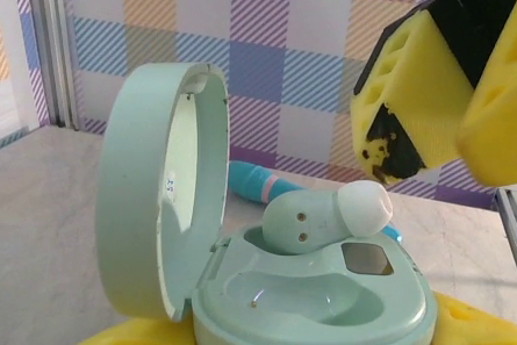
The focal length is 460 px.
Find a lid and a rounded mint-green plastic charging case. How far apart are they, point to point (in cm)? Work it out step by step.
Lid: at (164, 155), depth ≈ 5.3 cm
Rounded mint-green plastic charging case: at (314, 338), depth ≈ 5.8 cm
Offset in the image plane ≈ 2.9 cm
Depth offset = 5.8 - 5.3 = 0.5 cm
Straight-line distance = √(offset in the image plane² + depth offset²) = √(2.9² + 0.5²) = 2.9 cm
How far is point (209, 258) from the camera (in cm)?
8.3
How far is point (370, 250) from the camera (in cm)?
8.7
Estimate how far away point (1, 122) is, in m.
0.681
